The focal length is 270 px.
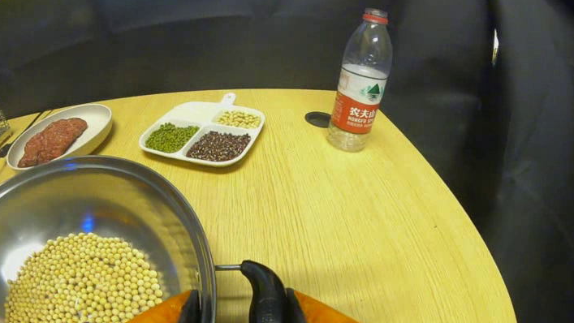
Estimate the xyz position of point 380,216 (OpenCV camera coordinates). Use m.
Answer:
(0.107, 0.067, 0.276)

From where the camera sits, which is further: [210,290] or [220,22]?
[220,22]

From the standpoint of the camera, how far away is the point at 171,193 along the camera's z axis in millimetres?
161

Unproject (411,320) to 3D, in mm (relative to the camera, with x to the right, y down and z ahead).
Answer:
(118, 151, 171)

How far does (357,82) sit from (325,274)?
25.9 cm

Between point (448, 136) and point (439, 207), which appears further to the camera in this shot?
point (448, 136)

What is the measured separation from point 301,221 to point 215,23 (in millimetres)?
463

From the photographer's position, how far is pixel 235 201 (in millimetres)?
272

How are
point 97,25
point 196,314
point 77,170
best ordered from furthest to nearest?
1. point 97,25
2. point 77,170
3. point 196,314

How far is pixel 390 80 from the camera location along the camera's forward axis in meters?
0.595

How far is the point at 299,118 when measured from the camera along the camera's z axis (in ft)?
1.483

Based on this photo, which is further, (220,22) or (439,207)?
(220,22)

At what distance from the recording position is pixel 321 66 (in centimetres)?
55.4

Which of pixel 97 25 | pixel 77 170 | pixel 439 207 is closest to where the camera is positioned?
pixel 77 170

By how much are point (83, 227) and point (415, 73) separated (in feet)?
2.431

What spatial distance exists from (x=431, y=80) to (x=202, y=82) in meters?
0.579

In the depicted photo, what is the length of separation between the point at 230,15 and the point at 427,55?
1.581 ft

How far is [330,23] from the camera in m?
0.491

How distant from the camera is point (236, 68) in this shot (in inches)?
20.64

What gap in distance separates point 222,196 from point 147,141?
0.158 meters

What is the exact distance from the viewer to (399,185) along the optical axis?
32.5 cm

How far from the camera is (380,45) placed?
0.954 feet

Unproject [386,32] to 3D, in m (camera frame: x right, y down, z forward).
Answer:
(0.138, -0.195, 0.289)
